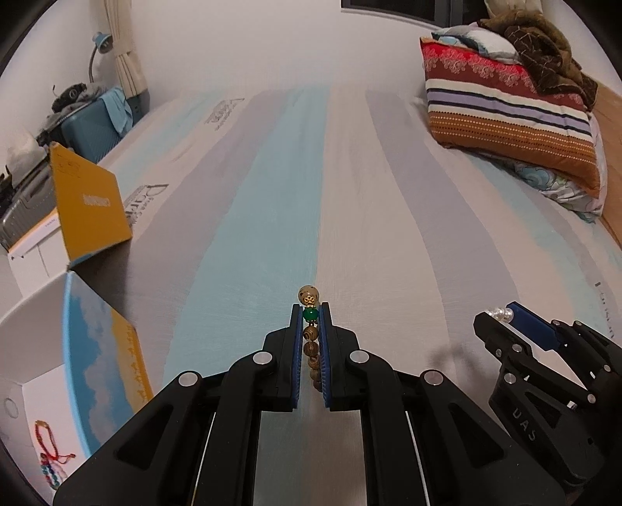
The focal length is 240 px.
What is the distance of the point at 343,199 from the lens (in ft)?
1.264

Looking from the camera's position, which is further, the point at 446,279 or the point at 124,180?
the point at 124,180

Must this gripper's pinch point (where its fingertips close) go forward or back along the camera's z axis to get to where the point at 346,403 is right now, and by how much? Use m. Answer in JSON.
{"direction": "back", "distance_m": 0.068}

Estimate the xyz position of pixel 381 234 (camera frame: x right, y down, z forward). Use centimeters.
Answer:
(10.2, -3.0, 32.7)

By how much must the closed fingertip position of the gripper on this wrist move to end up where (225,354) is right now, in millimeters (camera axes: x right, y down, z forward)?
(-83, 62, 81)

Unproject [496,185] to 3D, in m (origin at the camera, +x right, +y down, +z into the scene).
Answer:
(0.486, -0.182, 0.461)

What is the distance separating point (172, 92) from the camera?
0.830m

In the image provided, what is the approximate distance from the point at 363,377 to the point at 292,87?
43.74 inches

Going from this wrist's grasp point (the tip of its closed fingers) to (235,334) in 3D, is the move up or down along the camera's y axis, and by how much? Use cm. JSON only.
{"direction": "down", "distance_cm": 4.6}

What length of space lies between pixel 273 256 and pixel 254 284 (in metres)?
0.047

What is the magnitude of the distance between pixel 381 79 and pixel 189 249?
102.8 centimetres

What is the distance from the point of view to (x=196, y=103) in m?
0.787

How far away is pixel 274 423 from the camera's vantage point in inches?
6.69

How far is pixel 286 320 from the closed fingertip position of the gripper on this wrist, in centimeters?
11.6

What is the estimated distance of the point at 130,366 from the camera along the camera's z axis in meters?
0.165

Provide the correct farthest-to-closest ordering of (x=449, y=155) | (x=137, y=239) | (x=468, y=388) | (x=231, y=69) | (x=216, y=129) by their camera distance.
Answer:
(x=231, y=69)
(x=216, y=129)
(x=449, y=155)
(x=137, y=239)
(x=468, y=388)

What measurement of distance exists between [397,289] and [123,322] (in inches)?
12.39

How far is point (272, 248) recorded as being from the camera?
30.8 cm

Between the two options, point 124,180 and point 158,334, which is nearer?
point 158,334

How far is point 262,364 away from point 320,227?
27.9cm

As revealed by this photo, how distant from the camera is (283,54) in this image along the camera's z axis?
74.4cm

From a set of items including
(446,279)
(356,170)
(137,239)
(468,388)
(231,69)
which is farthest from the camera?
(231,69)

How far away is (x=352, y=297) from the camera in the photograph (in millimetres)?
256

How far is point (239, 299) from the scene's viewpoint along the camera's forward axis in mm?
255

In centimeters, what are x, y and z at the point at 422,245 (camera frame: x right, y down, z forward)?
(16.0, -1.5, 31.1)

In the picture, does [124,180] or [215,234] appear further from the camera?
[124,180]

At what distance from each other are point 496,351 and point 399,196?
13.37 inches
